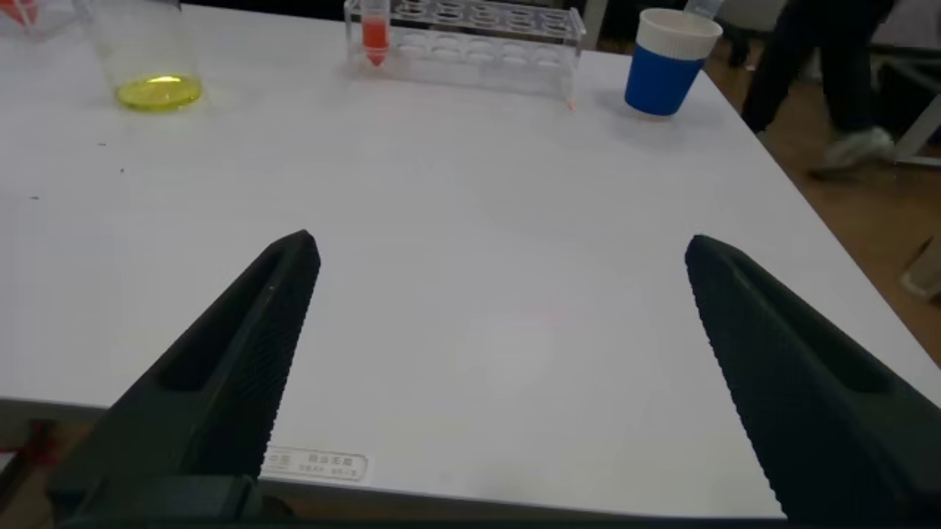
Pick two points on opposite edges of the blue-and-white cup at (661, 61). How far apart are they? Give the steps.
True size ≈ 6.3 cm
Opposite edges: (634, 56), (699, 69)
Size in pixels = √((699 − 634)² + (69 − 56)²) = 66 px
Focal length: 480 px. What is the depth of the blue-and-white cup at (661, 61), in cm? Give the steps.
Depth = focal length × true size / size in pixels = 480 × 6.3 / 66 = 45.8 cm
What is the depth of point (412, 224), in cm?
34.1
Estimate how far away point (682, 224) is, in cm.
37.5
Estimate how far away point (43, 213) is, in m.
0.312
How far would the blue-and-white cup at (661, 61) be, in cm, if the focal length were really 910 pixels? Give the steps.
Depth = focal length × true size / size in pixels = 910 × 6.3 / 66 = 86.9 cm
